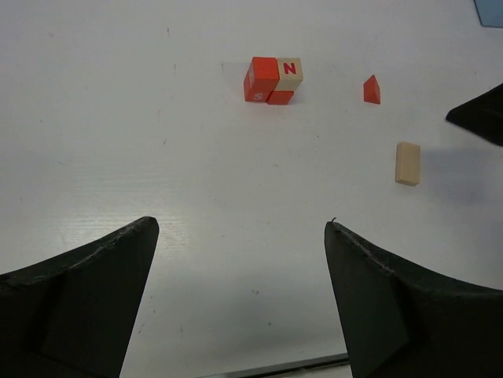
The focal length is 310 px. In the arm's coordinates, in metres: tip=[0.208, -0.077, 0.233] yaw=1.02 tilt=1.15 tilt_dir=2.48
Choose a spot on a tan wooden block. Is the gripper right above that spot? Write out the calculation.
Tan wooden block: at (407, 172)
Where the gripper would land: (202, 252)
Offset right in the image ≈ 0.281 m
Offset up in the image ≈ 0.115 m
Image right, in the arm's axes = (cos(yaw), sin(yaw)) = (cos(1.02), sin(1.02)) = (0.523, 0.852)
Image up, in the arm's axes = (-sin(yaw), cos(yaw)) = (-0.852, 0.523)
Move = offset right × image right + offset up × image up = 0.281 × (0.523, 0.852) + 0.115 × (-0.852, 0.523) = (0.049, 0.300) m
Goal = tip + move = (0.208, -0.077) + (0.049, 0.300) = (0.257, 0.223) m
Distance to move = √(0.049² + 0.300²) = 0.304 m
Lined up (within 0.02 m)? 0.304 ≥ 0.02, so no
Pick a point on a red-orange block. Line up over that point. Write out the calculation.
Red-orange block: at (262, 75)
Where the gripper would land: (202, 252)
Offset right in the image ≈ 0.056 m
Offset up in the image ≈ 0.203 m
Image right, in the arm's axes = (cos(yaw), sin(yaw)) = (cos(1.02), sin(1.02)) = (0.523, 0.852)
Image up, in the arm's axes = (-sin(yaw), cos(yaw)) = (-0.852, 0.523)
Move = offset right × image right + offset up × image up = 0.056 × (0.523, 0.852) + 0.203 × (-0.852, 0.523) = (-0.144, 0.154) m
Goal = tip + move = (0.208, -0.077) + (-0.144, 0.154) = (0.064, 0.077) m
Distance to move = √((-0.144)² + 0.154²) = 0.211 m
Lined up already (within 0.02 m)? 0.211 ≥ 0.02, so no
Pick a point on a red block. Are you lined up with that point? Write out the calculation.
Red block: at (278, 98)
Where the gripper would land: (202, 252)
Offset right in the image ≈ 0.088 m
Offset up in the image ≈ 0.201 m
Image right, in the arm's axes = (cos(yaw), sin(yaw)) = (cos(1.02), sin(1.02)) = (0.523, 0.852)
Image up, in the arm's axes = (-sin(yaw), cos(yaw)) = (-0.852, 0.523)
Move = offset right × image right + offset up × image up = 0.088 × (0.523, 0.852) + 0.201 × (-0.852, 0.523) = (-0.125, 0.180) m
Goal = tip + move = (0.208, -0.077) + (-0.125, 0.180) = (0.083, 0.103) m
Distance to move = √((-0.125)² + 0.180²) = 0.219 m
Lined up (within 0.02 m)? 0.219 ≥ 0.02, so no
